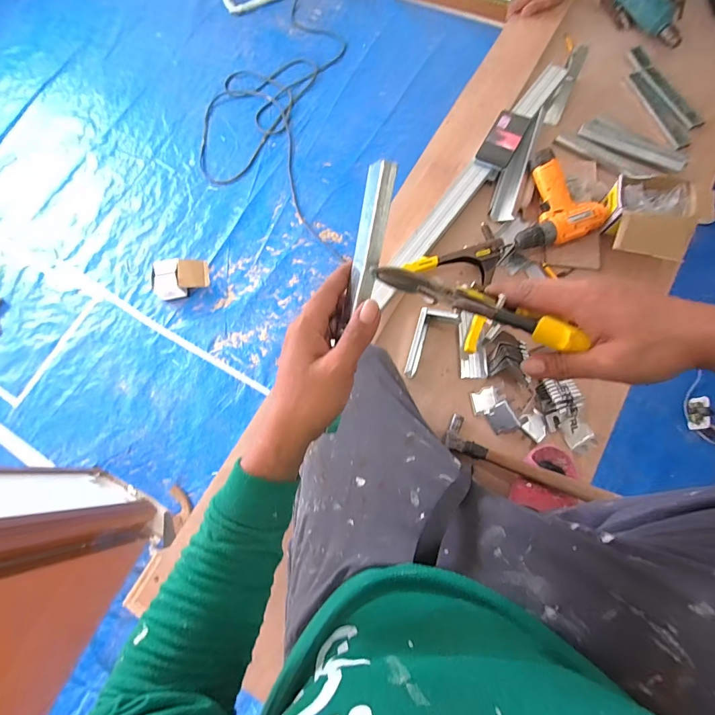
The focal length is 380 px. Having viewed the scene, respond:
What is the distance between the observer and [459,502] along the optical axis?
0.412 meters

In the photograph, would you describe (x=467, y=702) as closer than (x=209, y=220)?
Yes

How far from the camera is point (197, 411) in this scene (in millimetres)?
1517

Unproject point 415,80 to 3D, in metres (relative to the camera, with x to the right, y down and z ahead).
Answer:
(0.294, -1.400, 1.928)

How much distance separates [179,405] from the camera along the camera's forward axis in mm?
1523

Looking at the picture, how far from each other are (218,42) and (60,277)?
151.7cm

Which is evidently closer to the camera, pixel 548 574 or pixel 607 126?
pixel 548 574

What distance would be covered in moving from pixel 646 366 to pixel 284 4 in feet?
9.284

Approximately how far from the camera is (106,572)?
1.361m

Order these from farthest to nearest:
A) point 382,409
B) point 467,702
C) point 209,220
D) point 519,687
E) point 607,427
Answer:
point 209,220, point 607,427, point 382,409, point 519,687, point 467,702

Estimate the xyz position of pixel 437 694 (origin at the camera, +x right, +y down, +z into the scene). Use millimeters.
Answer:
(47, 197, 222)

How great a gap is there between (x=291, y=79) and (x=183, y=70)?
588 mm

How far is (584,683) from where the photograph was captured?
0.261 meters

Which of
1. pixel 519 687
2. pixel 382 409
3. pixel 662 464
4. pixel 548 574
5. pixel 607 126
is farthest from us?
pixel 662 464

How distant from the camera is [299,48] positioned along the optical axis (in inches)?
80.32

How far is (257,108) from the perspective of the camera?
191.8cm

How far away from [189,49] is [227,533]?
8.597 ft

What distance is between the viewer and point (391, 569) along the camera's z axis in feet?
1.224

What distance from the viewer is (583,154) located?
885mm

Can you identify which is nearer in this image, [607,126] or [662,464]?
[607,126]

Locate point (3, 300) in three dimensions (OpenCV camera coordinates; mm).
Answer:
(-1579, -256, 1697)

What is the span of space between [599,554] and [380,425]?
0.878 feet

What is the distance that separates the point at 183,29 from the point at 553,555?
112.13 inches
